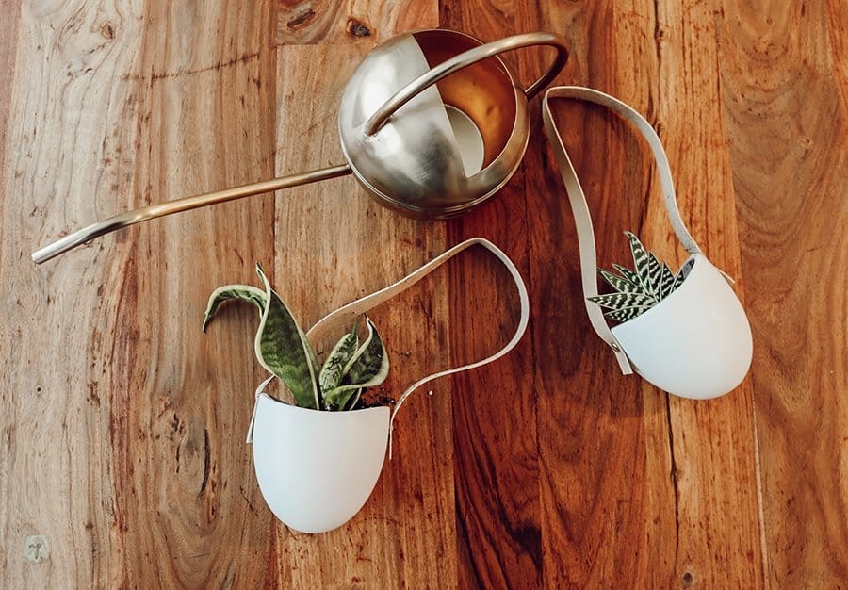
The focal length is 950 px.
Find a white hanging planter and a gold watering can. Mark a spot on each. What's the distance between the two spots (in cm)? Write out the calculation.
White hanging planter: at (683, 312), depth ≈ 69.2 cm
Gold watering can: at (409, 131), depth ≈ 65.9 cm
Gap across the image ≈ 23.6 cm
Depth gap = 69.2 - 65.9 = 3.3 cm
Straight-line distance = sqrt(gap across the image^2 + depth gap^2) = sqrt(23.6^2 + 3.3^2) = 23.8 cm
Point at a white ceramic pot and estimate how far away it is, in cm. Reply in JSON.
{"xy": [692, 337], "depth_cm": 69.3}
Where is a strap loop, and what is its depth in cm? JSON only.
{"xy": [584, 207], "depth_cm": 74.8}
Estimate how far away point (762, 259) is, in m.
0.775
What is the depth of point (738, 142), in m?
0.790
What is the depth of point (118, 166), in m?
0.777
